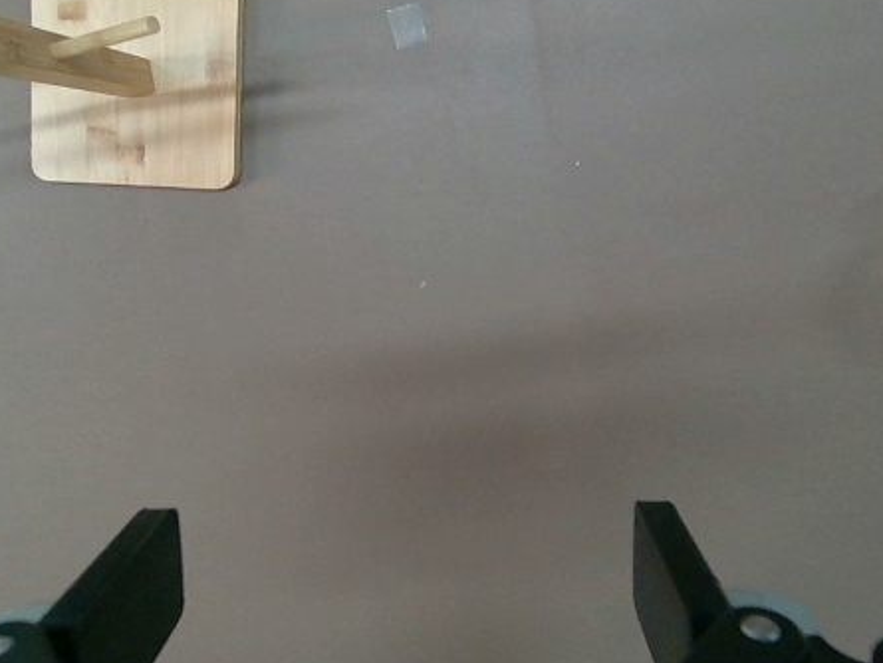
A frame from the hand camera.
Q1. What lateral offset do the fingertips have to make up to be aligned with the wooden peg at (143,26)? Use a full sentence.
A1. To be in line with the wooden peg at (143,26), the fingertips should slide 16.3 cm left.

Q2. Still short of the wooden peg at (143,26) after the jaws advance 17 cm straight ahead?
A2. yes

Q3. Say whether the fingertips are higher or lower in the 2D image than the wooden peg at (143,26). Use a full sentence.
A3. The fingertips are lower in the 2D image.

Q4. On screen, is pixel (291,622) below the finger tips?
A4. Yes.

